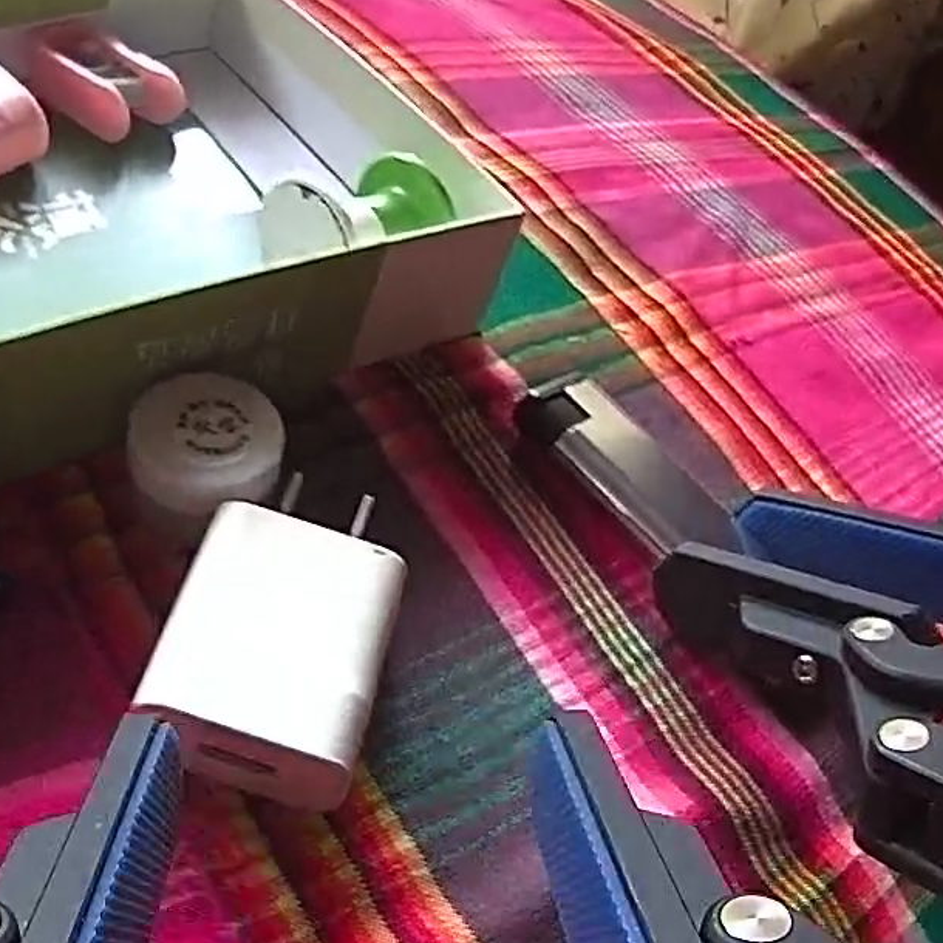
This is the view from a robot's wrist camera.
Input: right or left: where does the white plug have to go to get to the green box at (5, 343)?
Options: right | left
Output: left
Input: Up or down in the image: which way must the green box at (5, 343) move to reach the white plug?
Options: up | down
Output: down
Input: The gripper's maximum opening is 0.02 m. Is the white plug too wide to go between the fingers?
Options: Yes | No
Output: Yes
